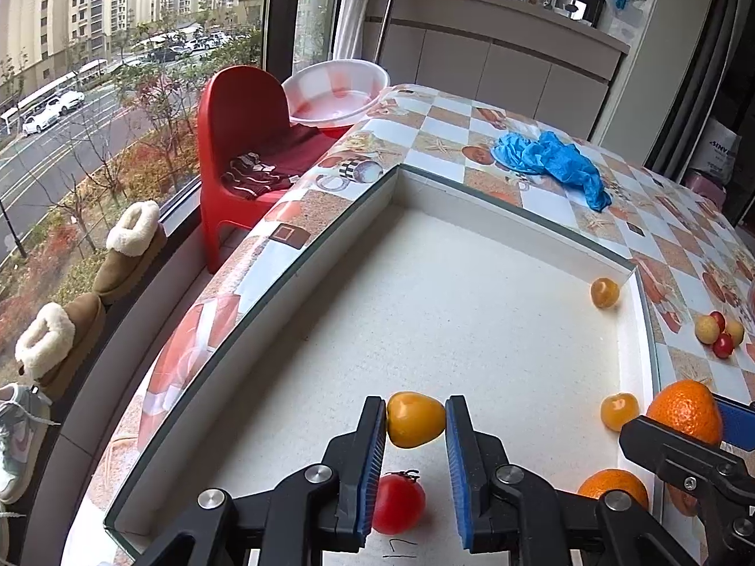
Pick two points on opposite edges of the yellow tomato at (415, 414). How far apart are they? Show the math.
Physical span ≈ 1.8 cm
Edge pixels: (415, 392), (415, 446)
Apparent span = 446 - 392 = 54 px
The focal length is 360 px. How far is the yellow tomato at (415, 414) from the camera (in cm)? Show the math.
Depth = focal length · physical span / apparent span = 360 · 1.8 / 54 = 12.0 cm
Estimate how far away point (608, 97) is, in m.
1.22
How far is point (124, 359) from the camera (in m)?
0.60
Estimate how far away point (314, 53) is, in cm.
127.5
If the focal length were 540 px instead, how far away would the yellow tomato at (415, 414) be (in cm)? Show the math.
Depth = focal length · physical span / apparent span = 540 · 1.8 / 54 = 18.0 cm
